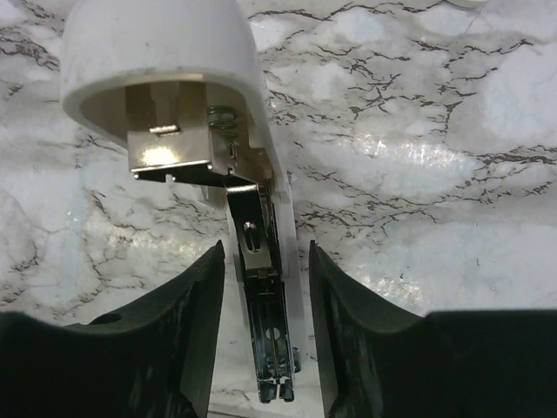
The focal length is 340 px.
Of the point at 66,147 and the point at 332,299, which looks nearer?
the point at 332,299

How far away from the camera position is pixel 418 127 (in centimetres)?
15.2

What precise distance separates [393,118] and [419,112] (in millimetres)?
11

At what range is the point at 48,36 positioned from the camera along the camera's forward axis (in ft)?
0.499

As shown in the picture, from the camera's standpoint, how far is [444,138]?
15.3cm

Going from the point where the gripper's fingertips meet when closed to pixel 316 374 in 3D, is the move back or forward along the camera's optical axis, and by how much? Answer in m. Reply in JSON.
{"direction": "forward", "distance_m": 0.025}

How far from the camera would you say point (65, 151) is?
0.526 feet

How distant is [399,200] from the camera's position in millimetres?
158

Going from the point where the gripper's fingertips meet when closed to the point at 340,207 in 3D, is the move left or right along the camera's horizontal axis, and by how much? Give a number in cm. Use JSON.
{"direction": "right", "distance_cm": 3.4}

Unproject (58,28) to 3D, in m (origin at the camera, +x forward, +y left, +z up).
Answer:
(0.151, 0.100, 0.082)

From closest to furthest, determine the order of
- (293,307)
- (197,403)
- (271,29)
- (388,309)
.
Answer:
(388,309)
(197,403)
(271,29)
(293,307)

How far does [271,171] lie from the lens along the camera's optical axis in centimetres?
11.8

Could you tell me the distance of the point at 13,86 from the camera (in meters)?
0.156

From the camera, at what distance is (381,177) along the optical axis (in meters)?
0.156

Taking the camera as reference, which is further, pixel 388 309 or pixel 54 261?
pixel 54 261

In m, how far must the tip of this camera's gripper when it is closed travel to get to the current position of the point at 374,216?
0.054

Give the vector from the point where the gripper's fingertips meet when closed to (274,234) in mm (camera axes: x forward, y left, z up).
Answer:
(-23, -4, 11)

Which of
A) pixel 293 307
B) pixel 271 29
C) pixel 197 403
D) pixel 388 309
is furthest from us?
pixel 293 307

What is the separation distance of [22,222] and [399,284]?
18.8 cm

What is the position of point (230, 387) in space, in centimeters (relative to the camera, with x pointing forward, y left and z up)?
(17.7, 2.6, -9.2)

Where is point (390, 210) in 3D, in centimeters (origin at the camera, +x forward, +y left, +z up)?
(15.9, -5.1, 0.0)

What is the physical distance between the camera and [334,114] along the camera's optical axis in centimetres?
15.3

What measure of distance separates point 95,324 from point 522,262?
0.177m

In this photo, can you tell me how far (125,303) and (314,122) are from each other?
129 millimetres

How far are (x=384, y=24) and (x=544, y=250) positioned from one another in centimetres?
12.7

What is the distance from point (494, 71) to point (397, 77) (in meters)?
0.042

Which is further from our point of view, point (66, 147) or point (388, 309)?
point (66, 147)
